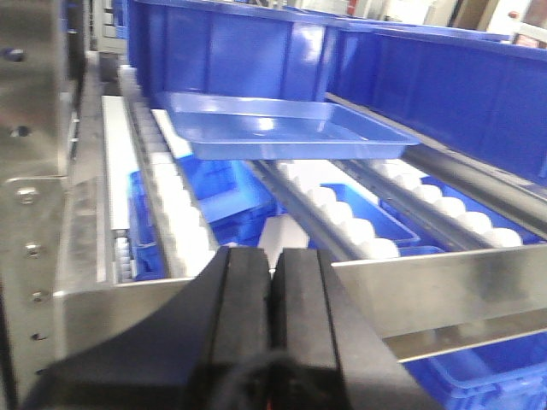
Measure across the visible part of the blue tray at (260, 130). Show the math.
Actual size ≈ 31.3 cm
Endpoints: (173, 124), (418, 141)
Apparent size = sqrt((418 - 173)^2 + (141 - 124)^2) = 246 px
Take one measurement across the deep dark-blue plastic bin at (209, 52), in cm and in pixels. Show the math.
Actual size ≈ 36.2 cm
Endpoints: (128, 52), (332, 52)
Apparent size = 332 - 128 = 204 px
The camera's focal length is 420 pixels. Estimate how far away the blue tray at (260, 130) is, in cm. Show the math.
Distance from the camera = focal length * actual size / apparent size = 420 * 31.3 / 246 = 53.4 cm
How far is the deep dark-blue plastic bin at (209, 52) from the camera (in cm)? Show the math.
Distance from the camera = focal length * actual size / apparent size = 420 * 36.2 / 204 = 74.5 cm
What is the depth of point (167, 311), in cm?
8.2
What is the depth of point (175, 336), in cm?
7.2
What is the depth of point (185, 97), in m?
0.60
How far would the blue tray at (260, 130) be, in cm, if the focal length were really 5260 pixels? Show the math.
Distance from the camera = focal length * actual size / apparent size = 5260 * 31.3 / 246 = 669.3 cm
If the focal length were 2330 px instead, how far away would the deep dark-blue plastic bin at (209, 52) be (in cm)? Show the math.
Distance from the camera = focal length * actual size / apparent size = 2330 * 36.2 / 204 = 413.5 cm
